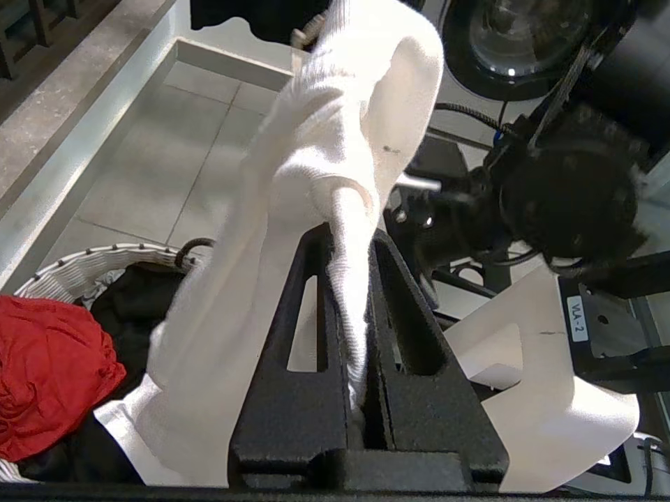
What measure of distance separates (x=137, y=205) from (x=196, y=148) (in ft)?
0.899

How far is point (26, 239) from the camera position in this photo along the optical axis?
90.7 cm

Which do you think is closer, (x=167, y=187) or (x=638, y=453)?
(x=638, y=453)

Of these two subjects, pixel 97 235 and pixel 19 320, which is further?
pixel 97 235

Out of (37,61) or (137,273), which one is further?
(37,61)

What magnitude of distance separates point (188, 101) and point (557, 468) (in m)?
1.390

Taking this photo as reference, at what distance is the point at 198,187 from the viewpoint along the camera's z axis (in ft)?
4.073

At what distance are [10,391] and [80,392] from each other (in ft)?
0.255

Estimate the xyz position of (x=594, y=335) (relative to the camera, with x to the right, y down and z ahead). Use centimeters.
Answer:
(19.6, 6.4, 35.6)

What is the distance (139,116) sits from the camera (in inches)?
51.85

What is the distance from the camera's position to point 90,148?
107.9 cm

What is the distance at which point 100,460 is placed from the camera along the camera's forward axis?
53.1cm

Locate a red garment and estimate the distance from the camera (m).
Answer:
[37,369], 0.531 m

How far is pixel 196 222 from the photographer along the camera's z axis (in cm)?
117.2

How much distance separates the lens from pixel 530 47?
1.455m

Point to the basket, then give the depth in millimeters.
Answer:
(65, 275), 668 millimeters

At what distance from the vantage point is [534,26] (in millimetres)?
1499

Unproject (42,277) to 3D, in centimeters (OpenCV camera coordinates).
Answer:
(-42.7, 3.8, 62.9)

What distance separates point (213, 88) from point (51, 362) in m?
1.176
